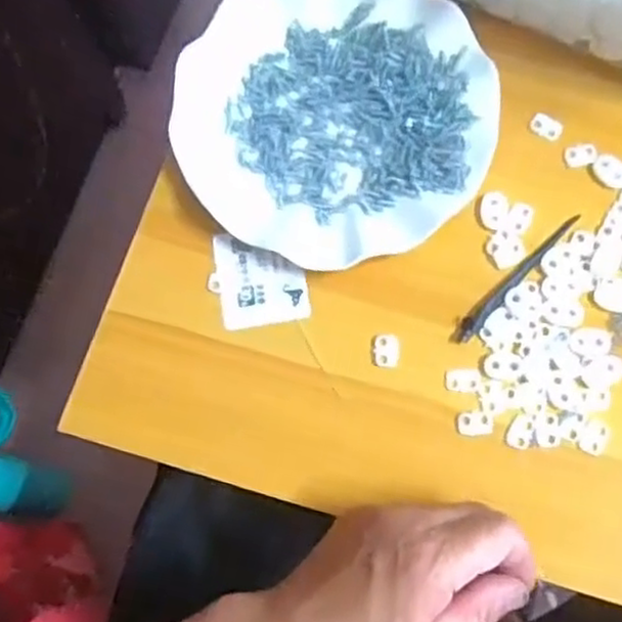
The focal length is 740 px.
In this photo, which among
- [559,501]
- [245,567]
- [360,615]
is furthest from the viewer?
[245,567]

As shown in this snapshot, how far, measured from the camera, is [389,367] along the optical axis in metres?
0.412

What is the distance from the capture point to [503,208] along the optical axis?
17.01 inches

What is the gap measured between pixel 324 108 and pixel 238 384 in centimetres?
17.5

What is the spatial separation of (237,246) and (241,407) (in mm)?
99

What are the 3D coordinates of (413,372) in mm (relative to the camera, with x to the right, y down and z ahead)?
(58, 35, 409)

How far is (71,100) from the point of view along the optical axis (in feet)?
2.938

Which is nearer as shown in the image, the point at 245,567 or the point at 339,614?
the point at 339,614

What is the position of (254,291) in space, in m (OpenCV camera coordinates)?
(-0.031, -0.010, 0.436)

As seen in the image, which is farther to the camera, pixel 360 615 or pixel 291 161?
pixel 291 161

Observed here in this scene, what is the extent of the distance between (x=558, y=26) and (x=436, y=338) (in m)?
0.199

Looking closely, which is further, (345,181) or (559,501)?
(345,181)

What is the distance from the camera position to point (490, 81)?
1.430 feet

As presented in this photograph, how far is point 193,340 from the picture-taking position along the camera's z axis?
0.420 meters

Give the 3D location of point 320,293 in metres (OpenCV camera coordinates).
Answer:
(0.007, -0.009, 0.431)

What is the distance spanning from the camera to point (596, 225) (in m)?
0.424

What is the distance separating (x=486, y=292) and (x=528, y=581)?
0.166m

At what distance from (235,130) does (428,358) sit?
0.585 feet

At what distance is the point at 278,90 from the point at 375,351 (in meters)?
0.171

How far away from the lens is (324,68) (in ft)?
1.531

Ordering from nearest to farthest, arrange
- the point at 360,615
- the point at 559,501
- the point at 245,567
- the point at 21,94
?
the point at 360,615
the point at 559,501
the point at 245,567
the point at 21,94

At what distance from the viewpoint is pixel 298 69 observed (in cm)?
47.0

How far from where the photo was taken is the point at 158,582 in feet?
1.458
